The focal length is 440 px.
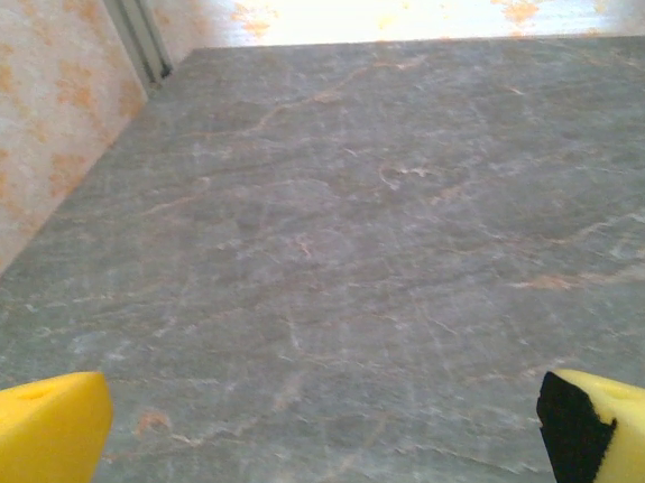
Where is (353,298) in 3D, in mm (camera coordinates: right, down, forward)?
(19, 35, 271)

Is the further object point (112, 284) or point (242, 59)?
point (242, 59)

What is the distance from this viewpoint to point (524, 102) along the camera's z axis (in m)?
0.38

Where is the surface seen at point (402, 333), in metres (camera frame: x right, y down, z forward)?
(0.045, 0.052, 0.252)

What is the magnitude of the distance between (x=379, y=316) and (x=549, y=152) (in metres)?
0.19

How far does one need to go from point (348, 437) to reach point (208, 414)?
0.08 metres

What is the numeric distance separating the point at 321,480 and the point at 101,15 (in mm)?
517

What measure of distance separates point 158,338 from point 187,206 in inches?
4.64

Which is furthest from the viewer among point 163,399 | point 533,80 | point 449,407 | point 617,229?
point 533,80

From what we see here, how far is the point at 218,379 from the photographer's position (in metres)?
0.25

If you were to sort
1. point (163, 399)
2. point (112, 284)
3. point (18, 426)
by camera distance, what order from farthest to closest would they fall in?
point (112, 284) → point (163, 399) → point (18, 426)

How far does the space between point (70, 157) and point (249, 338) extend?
0.32 metres

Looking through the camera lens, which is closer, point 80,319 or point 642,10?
point 80,319

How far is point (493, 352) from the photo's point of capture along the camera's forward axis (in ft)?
0.78

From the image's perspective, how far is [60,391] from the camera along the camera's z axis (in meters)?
0.08

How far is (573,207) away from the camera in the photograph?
11.62 inches

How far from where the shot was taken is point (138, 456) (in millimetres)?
225

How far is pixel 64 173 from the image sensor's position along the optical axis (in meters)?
0.44

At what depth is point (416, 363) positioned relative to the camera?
0.784ft

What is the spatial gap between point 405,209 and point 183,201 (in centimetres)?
17.6

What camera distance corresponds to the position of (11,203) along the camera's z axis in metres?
0.39

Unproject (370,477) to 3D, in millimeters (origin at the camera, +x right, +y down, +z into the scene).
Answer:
(22, 109, 206)

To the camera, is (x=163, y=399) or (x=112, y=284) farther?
(x=112, y=284)
